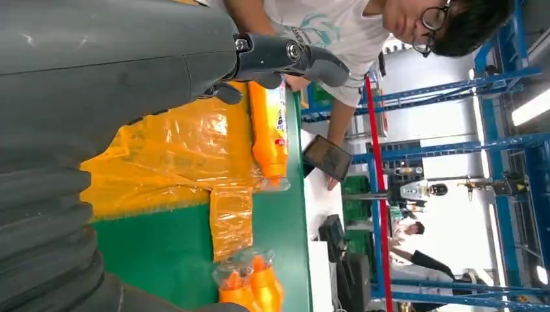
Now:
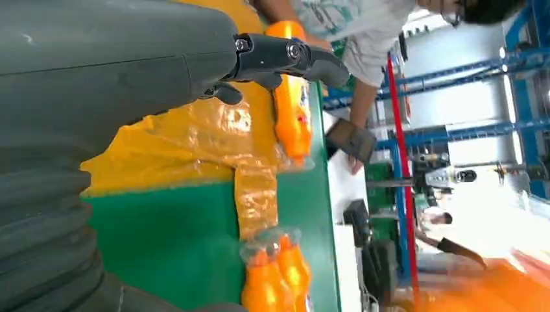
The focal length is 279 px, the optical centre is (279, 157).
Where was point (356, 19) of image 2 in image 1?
[334, 43]
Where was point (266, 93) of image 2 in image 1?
[245, 117]
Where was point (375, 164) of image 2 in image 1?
[352, 176]
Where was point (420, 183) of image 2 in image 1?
[395, 196]
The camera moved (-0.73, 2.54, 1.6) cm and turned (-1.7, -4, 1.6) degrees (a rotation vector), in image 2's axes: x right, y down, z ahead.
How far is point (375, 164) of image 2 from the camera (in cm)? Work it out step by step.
Same point in image 1: (352, 176)
Lens distortion: small
Without the rotation = (352, 176) rotated by (1.7, 4, -1.6) degrees = (374, 166)
Parallax in y = 166 - 164 = 2 px, too small to triangulate
Depth ≈ 239.3 cm
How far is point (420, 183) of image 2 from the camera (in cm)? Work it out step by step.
Same point in image 1: (395, 196)
Lens distortion: small
Without the rotation = (395, 196) rotated by (1.7, 4, -1.6) degrees = (419, 185)
Parallax in y = 185 - 183 = 2 px, too small to triangulate
Depth ≈ 368.1 cm
